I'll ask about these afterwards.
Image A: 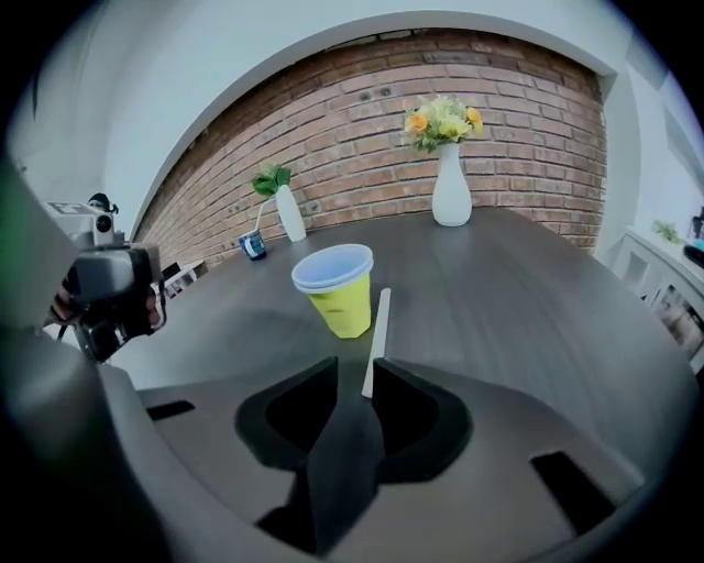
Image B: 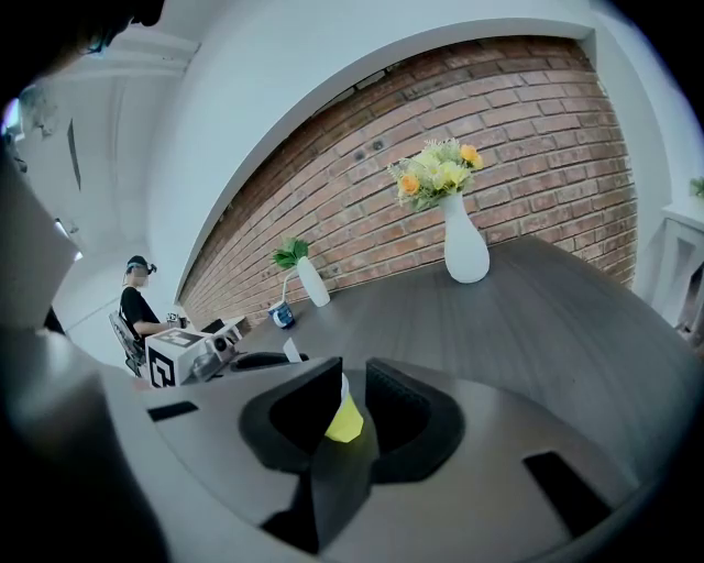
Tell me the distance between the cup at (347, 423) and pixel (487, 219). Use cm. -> 63 centimetres.
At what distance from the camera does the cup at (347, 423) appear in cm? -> 15 centimetres.
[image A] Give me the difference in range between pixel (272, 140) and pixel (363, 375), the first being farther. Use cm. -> 40 centimetres.
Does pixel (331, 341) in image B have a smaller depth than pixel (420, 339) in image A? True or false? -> False.
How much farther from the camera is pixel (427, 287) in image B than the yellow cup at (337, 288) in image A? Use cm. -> 30 centimetres.
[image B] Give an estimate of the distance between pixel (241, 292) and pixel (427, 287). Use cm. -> 128 centimetres.
